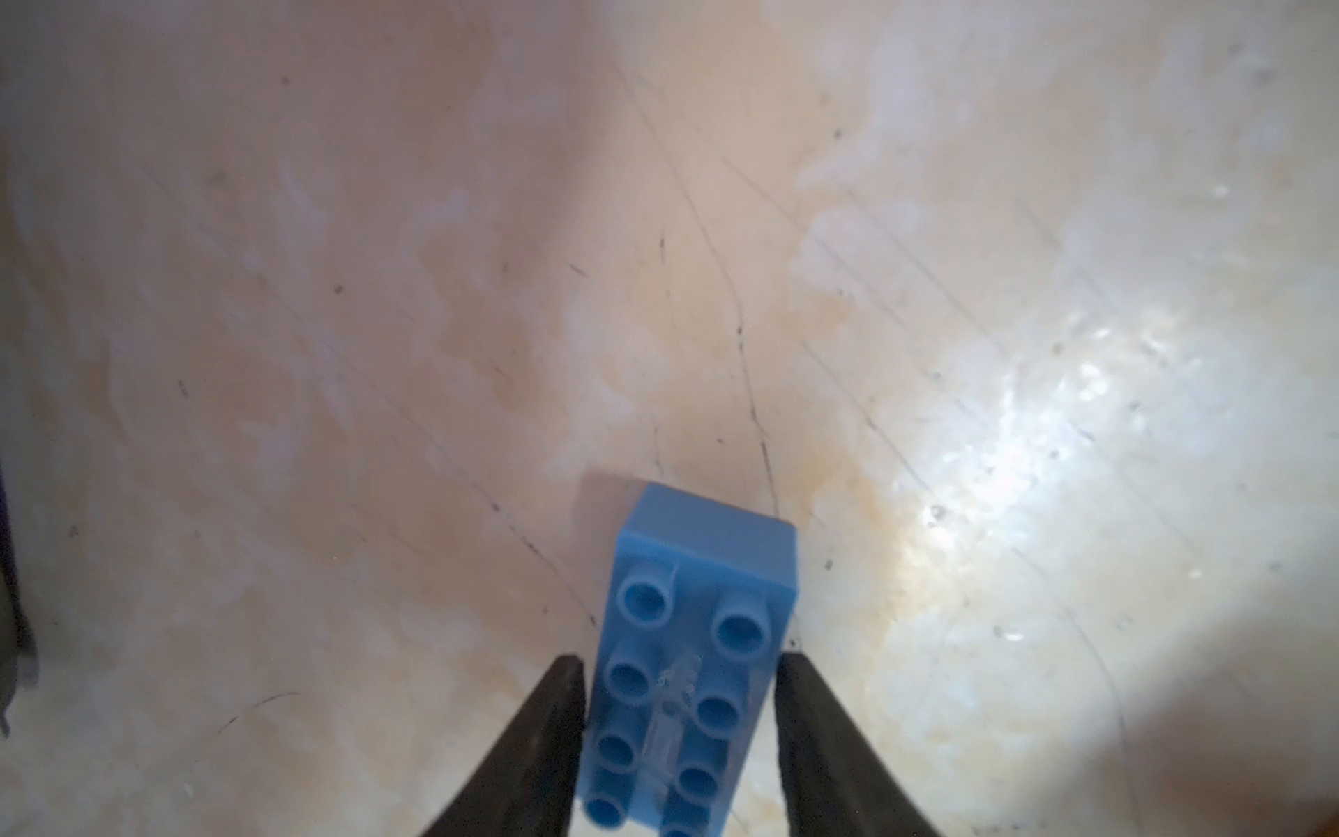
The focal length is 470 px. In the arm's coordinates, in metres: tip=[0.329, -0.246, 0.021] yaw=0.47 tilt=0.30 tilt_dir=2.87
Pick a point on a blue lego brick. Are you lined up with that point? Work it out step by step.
Blue lego brick: at (706, 566)
Where the gripper would land: (677, 680)
Error right in the picture ≈ 0.007 m
Error up in the picture ≈ 0.031 m
Picture right, in the arm's axes = (cos(yaw), sin(yaw)) = (cos(0.47), sin(0.47)) = (0.892, 0.453)
Picture up, in the arm's axes = (-sin(yaw), cos(yaw)) = (-0.453, 0.892)
Move = error right × picture right + error up × picture up = 0.007 × (0.892, 0.453) + 0.031 × (-0.453, 0.892) = (-0.008, 0.031) m
Target = tip + move = (0.329, -0.246) + (-0.008, 0.031) = (0.321, -0.215) m
Length of the move = √((-0.008)² + 0.031²) = 0.032 m
Lined up (within 0.02 m)? 0.032 ≥ 0.02, so no
